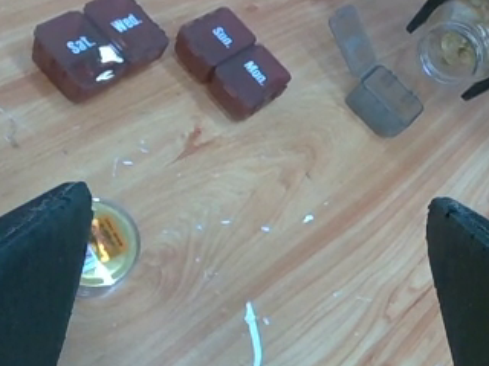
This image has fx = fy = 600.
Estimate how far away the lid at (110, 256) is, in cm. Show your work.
Physical size: about 3.4 cm
Endpoints: (106, 286), (119, 207)
Size in the image = sqrt((119 - 106)^2 + (286 - 207)^2) = 80 px
Depth = focal length * physical size / size in the image = 600 * 3.4 / 80 = 25.5 cm
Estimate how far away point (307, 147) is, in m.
0.335
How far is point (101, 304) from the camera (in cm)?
24.5
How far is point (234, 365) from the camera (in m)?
0.255
